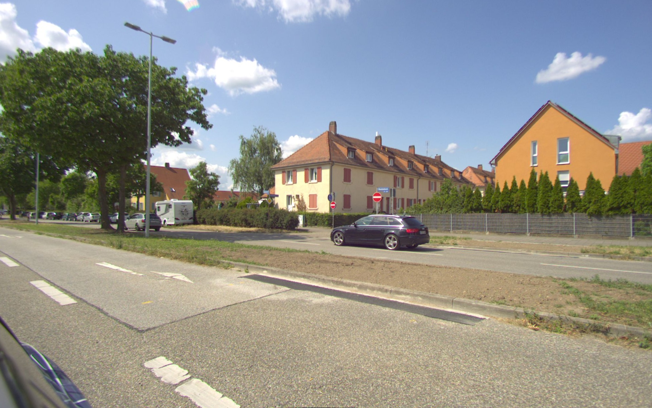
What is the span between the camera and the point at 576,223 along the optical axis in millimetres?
17483

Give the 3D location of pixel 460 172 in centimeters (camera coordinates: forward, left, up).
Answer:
(5937, -2444, 510)

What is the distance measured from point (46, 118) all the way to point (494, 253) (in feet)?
67.4

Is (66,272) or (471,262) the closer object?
(66,272)

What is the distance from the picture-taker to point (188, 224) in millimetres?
36764

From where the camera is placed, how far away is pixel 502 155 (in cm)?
3309

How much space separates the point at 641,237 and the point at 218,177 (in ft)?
117

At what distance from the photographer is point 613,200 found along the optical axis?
16.4 meters

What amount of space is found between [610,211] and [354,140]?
29404 millimetres

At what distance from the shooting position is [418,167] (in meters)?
49.8

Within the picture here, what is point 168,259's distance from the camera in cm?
1041

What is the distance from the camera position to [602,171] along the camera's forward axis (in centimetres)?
2784

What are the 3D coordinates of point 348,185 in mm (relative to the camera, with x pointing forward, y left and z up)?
(35687, -2893, 1828)

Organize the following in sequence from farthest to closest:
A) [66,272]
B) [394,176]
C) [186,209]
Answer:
[394,176] > [186,209] > [66,272]

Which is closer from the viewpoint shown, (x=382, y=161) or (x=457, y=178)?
(x=382, y=161)

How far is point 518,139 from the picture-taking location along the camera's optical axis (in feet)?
105

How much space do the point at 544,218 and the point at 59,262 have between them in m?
21.7

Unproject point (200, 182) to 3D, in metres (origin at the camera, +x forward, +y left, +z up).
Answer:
(37.56, 13.35, 2.20)

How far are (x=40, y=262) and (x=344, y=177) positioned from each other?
27.6 m

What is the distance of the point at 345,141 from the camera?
135 feet

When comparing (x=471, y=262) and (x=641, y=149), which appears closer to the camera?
(x=471, y=262)

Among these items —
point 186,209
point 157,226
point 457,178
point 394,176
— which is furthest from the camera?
point 457,178

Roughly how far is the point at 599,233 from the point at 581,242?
2.67 meters
